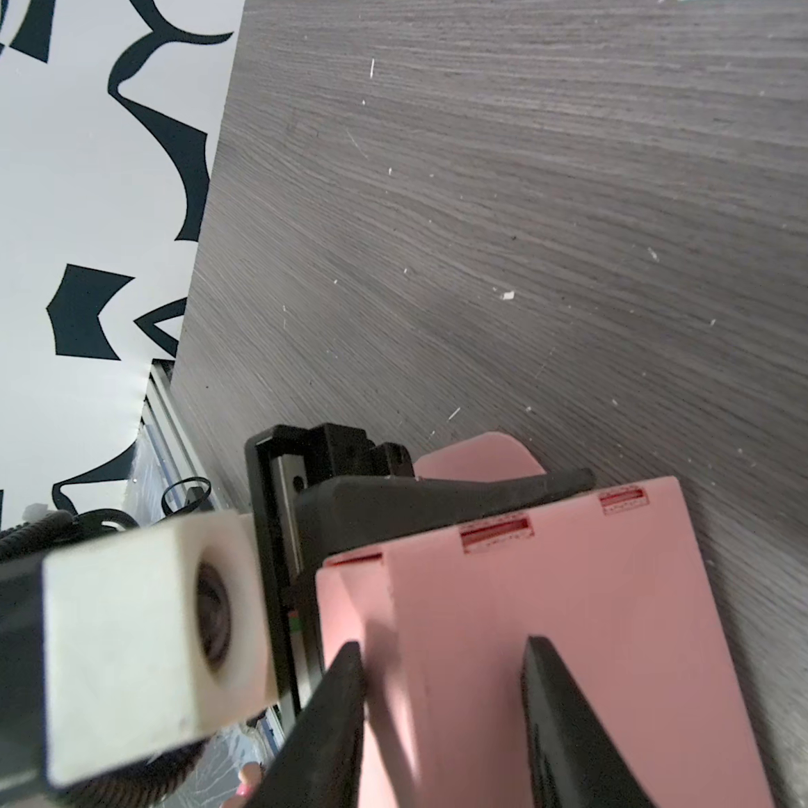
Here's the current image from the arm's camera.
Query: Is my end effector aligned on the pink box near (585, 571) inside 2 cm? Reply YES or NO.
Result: NO
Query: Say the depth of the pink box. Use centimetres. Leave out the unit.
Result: 11.1
